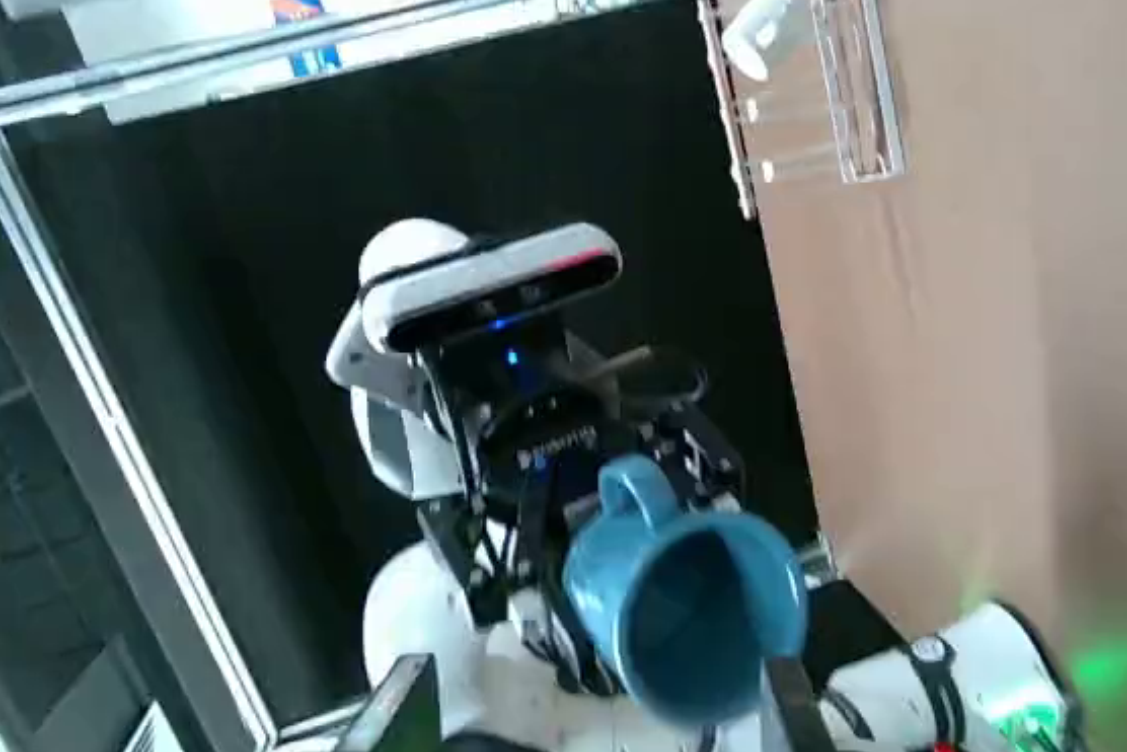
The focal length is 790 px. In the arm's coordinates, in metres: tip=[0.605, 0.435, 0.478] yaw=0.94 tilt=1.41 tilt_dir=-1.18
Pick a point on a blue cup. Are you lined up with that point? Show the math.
Blue cup: pixel (657, 609)
Spot straight below the gripper: right of the image
Gap right in the image ≈ -0.025 m
Gap up in the image ≈ -0.079 m
Image right, in the arm's axes = (cos(yaw), sin(yaw)) = (cos(0.94), sin(0.94)) = (0.590, 0.808)
Image up, in the arm's axes = (-sin(yaw), cos(yaw)) = (-0.808, 0.590)
Move = gap right × image right + gap up × image up = -0.025 × (0.590, 0.808) + (-0.079) × (-0.808, 0.590) = (0.049, -0.067) m
New position = tip + move = (0.605, 0.435) + (0.049, -0.067) = (0.654, 0.368) m
Length of the move = √(0.049² + (-0.067)²) = 0.083 m
Lined up (within 0.02 m)? 0.083 ≥ 0.02, so no
